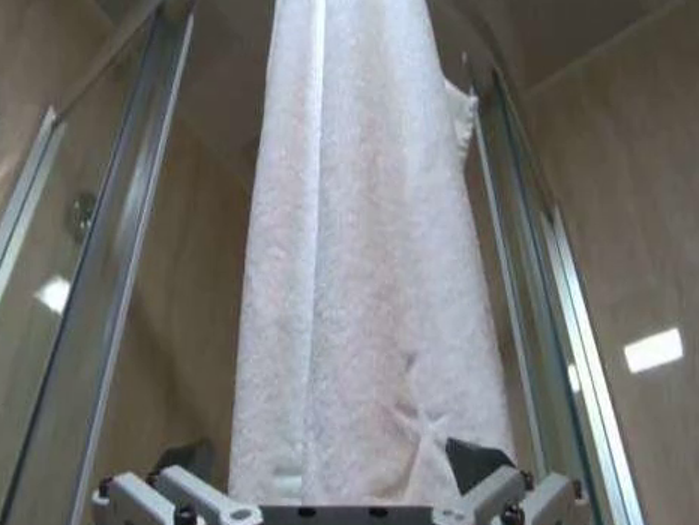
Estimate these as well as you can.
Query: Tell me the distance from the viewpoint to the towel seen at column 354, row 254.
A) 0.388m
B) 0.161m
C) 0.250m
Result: A
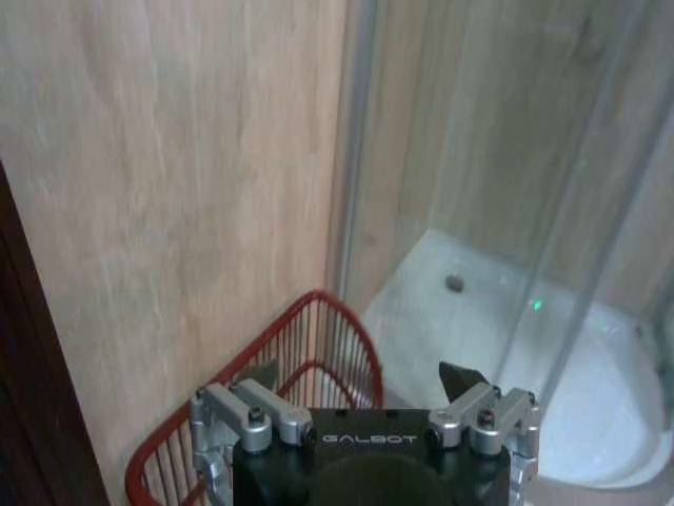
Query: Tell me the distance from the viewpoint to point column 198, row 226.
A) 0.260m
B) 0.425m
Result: B
